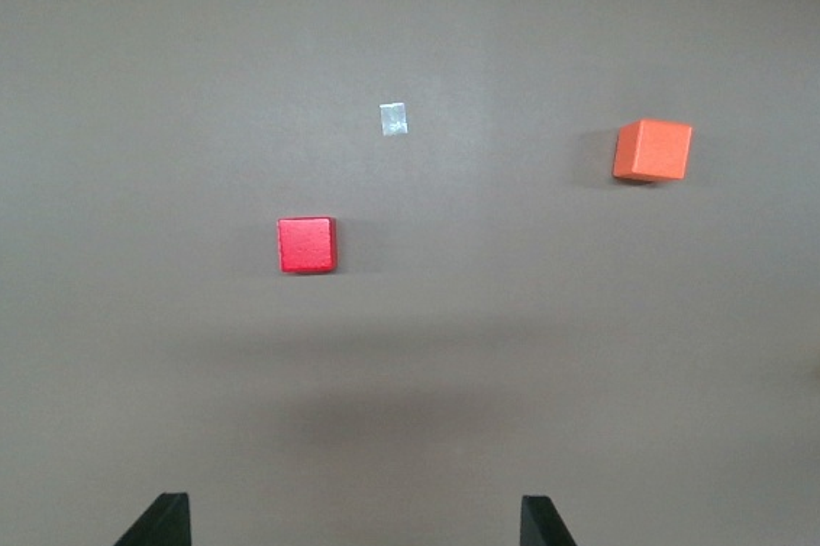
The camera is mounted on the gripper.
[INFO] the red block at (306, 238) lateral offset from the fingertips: 7 centimeters to the left
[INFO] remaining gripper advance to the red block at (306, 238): 36 centimeters
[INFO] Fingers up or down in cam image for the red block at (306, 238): up
